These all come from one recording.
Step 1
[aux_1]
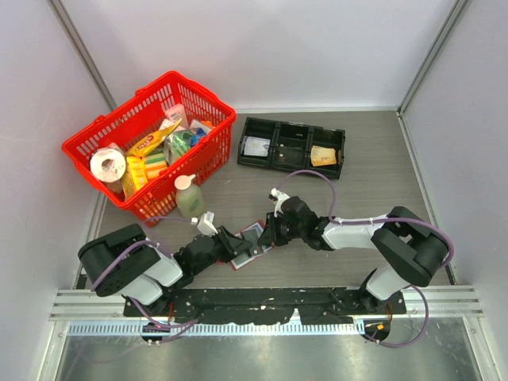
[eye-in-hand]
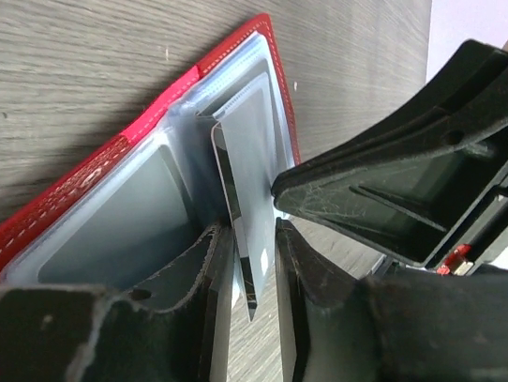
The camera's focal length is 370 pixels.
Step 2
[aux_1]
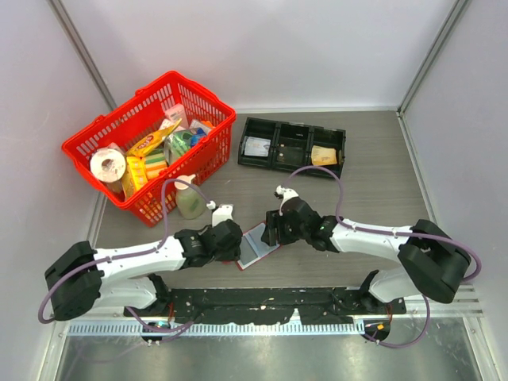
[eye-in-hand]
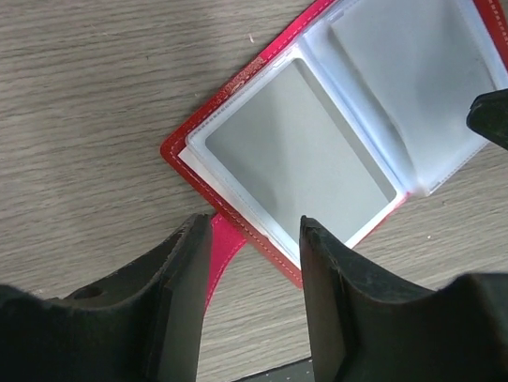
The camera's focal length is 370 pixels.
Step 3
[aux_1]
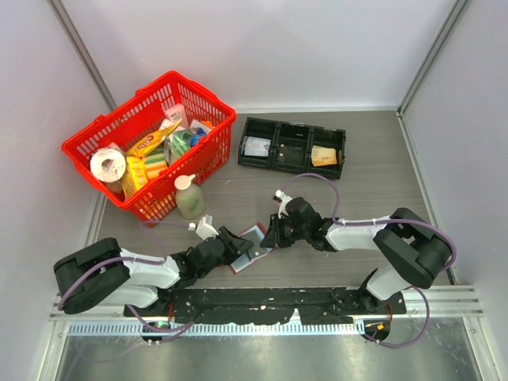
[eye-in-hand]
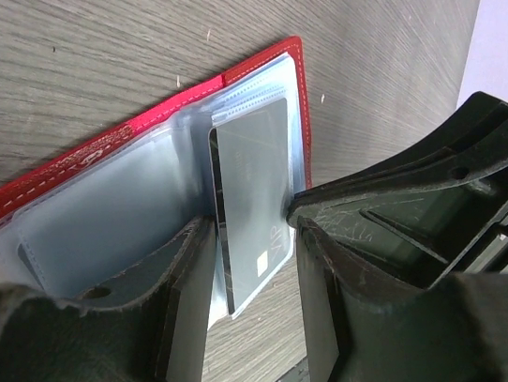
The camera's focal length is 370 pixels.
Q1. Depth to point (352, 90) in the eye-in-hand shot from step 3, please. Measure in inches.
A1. 9.9

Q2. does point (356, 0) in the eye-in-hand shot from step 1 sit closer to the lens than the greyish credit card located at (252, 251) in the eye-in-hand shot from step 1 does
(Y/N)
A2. N

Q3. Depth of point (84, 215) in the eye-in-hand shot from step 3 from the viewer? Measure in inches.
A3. 4.3

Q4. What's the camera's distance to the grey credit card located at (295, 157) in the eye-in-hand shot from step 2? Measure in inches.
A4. 6.5

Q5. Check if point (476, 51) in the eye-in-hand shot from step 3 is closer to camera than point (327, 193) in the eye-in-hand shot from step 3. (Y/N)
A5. N

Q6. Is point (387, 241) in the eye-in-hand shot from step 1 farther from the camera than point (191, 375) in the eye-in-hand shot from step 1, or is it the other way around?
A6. point (387, 241) in the eye-in-hand shot from step 1

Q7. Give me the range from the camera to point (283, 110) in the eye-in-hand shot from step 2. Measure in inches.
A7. 6.3

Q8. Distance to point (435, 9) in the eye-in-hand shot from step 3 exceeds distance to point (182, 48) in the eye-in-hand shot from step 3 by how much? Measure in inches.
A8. 10.0

